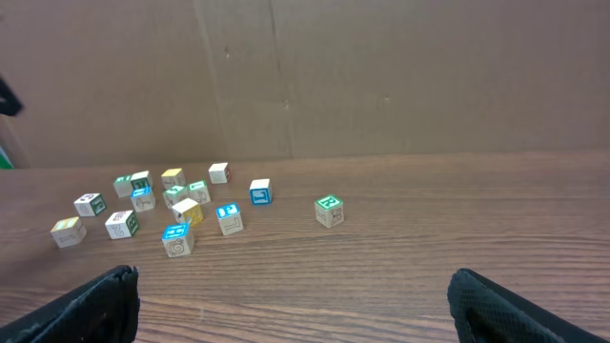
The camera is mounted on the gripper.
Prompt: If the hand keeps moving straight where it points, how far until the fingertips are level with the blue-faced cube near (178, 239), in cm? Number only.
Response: 24.7

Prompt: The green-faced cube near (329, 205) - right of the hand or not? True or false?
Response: true

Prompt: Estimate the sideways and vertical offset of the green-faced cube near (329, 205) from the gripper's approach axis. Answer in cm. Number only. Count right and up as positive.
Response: 3.4, -14.5

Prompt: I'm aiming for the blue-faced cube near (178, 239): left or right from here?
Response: left

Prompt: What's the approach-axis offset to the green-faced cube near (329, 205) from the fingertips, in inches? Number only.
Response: 11.3

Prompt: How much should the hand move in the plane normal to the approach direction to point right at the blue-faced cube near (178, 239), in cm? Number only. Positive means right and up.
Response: -15.9, -17.2

